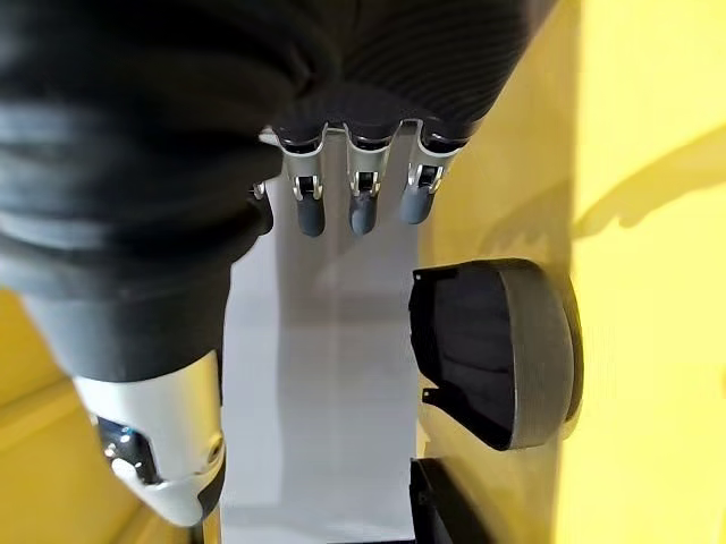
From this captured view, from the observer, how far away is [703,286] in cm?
13.8

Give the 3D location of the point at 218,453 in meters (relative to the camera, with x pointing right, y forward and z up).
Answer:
(-0.030, 0.084, -0.038)

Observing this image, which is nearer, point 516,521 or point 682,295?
point 682,295

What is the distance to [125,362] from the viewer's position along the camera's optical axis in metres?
0.062

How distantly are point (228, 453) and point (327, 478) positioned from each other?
215mm

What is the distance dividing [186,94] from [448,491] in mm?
479

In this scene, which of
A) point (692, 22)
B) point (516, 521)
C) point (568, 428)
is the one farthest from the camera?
point (516, 521)

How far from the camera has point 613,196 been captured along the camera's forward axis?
0.579ft

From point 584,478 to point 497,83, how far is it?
230 mm

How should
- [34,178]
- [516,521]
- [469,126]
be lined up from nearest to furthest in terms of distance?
[34,178] → [469,126] → [516,521]

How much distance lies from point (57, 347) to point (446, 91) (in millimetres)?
89

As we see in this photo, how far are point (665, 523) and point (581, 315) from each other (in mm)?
101

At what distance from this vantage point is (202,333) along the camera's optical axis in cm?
6.7

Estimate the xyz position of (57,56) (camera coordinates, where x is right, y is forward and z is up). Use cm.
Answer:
(-3.1, 3.8, 2.5)

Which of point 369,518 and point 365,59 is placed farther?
point 369,518

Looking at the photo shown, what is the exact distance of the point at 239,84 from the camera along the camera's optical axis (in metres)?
0.050

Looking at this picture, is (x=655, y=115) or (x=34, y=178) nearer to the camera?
(x=34, y=178)

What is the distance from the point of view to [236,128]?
0.055 metres

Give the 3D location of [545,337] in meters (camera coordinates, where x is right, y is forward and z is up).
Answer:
(0.105, 0.191, -0.026)

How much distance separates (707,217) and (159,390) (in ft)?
0.624

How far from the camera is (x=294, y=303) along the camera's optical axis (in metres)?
0.732

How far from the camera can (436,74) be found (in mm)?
72

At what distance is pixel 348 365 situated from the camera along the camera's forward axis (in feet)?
2.461
